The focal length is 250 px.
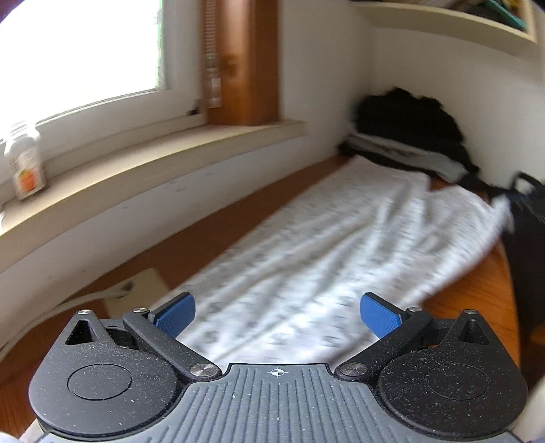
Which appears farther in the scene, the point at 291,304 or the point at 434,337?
the point at 291,304

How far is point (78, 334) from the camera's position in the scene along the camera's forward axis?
2.77 inches

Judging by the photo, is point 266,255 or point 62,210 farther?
point 266,255

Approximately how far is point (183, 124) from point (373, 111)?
50.1 centimetres

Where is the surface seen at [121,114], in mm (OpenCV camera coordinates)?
(-222, -170, 282)

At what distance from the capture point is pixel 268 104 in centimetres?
37.1

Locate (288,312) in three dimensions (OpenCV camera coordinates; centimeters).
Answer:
(0.8, 6.2, 19.6)

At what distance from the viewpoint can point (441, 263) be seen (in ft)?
0.771

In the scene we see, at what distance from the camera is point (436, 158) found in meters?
0.540

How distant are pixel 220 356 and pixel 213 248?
0.158m

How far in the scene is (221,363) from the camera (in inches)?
6.05

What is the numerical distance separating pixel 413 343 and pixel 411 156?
2.064ft

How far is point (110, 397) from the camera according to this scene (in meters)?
0.042

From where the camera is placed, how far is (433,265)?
231 mm

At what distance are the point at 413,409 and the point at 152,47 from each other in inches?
19.00

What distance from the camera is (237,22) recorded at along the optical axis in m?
0.279

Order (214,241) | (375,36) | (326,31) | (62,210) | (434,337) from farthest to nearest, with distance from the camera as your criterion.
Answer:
(375,36) > (326,31) > (214,241) > (62,210) > (434,337)

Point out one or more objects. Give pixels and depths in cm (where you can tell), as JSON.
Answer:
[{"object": "juice bottle", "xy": [25, 163]}, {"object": "windowsill", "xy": [170, 150], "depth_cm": 25.7}, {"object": "shelf", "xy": [459, 24]}, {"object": "beige cable plate", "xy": [136, 292]}, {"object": "garment", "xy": [324, 258], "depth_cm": 26.2}]
